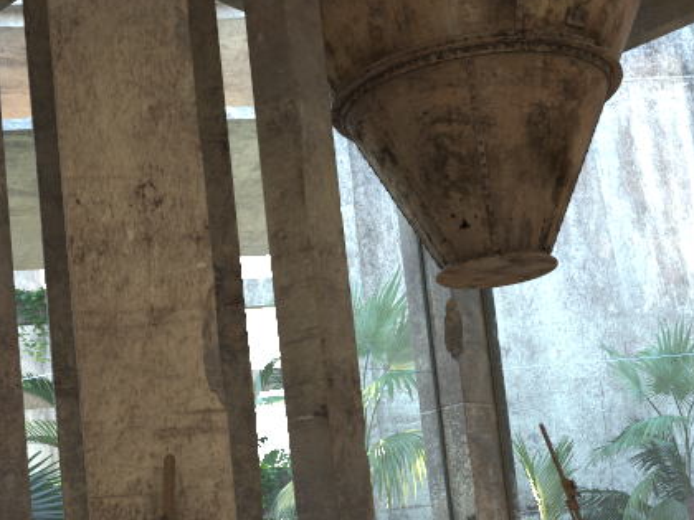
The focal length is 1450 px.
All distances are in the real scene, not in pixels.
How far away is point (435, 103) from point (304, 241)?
1.80 metres

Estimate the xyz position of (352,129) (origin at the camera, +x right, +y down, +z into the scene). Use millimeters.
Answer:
(36, -870, 10071)

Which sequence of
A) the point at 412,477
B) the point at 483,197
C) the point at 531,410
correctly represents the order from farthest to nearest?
1. the point at 531,410
2. the point at 412,477
3. the point at 483,197

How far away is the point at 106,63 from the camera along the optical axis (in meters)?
6.64

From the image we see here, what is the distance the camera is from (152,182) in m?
6.51

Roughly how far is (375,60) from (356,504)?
3.15 m

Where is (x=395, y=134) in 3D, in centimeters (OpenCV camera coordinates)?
(31, -80, 966)

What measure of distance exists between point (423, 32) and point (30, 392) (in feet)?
127

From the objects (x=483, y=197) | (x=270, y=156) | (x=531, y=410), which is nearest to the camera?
(x=270, y=156)

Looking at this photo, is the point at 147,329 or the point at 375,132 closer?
the point at 147,329

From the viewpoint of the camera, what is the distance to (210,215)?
33.5ft

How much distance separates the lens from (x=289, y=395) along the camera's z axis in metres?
7.97

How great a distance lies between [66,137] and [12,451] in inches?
77.5

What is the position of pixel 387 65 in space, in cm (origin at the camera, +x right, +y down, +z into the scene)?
(25, -122, 945)

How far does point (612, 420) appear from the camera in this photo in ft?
173

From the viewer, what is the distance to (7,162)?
47008 millimetres

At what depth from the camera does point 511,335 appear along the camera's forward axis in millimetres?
52565

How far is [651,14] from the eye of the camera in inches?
453

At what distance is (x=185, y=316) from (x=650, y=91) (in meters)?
51.9

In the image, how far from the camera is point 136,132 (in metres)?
6.57

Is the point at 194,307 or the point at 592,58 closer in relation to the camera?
the point at 194,307

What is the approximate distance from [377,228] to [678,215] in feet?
41.2

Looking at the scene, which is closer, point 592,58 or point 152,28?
point 152,28
